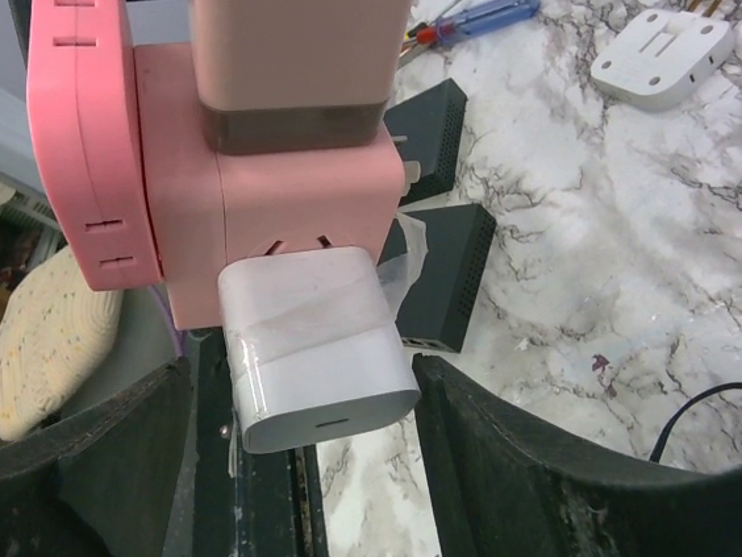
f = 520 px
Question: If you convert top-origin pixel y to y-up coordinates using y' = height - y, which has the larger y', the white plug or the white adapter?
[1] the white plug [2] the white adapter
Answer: [2]

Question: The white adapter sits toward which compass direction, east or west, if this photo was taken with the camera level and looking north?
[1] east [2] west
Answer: [1]

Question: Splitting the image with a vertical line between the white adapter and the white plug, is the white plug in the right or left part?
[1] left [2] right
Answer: [1]

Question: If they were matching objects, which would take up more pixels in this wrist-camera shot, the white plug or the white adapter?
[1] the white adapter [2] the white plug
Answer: [2]

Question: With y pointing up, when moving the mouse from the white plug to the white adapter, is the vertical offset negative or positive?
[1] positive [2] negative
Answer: [1]

